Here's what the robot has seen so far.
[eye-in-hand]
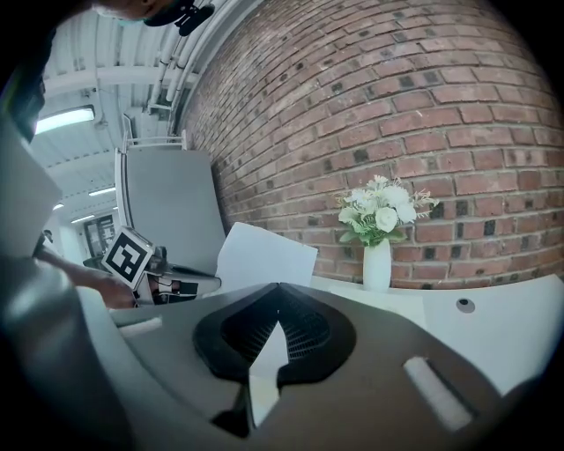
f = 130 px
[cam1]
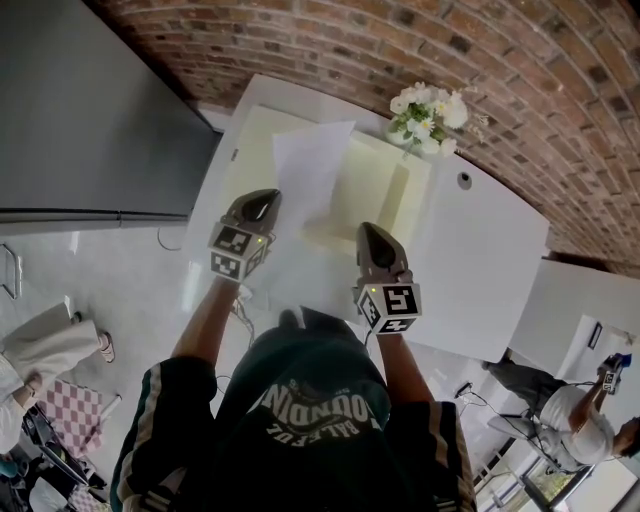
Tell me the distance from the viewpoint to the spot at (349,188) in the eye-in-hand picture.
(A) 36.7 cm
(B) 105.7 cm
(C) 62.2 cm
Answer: A
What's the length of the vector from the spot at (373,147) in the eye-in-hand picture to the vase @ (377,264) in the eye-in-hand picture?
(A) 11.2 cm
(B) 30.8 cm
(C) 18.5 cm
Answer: B
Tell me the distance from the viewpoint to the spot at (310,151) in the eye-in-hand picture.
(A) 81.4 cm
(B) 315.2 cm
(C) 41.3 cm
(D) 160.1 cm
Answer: C
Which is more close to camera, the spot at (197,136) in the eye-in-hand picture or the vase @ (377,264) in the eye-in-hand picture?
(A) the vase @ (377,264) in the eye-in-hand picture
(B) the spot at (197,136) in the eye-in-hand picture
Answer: A
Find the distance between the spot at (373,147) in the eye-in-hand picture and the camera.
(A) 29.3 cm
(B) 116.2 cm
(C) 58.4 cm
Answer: A
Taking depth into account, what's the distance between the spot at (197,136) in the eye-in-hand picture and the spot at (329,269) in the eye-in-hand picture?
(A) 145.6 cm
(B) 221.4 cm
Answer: A
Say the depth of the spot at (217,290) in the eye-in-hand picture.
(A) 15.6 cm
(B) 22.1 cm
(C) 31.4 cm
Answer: B
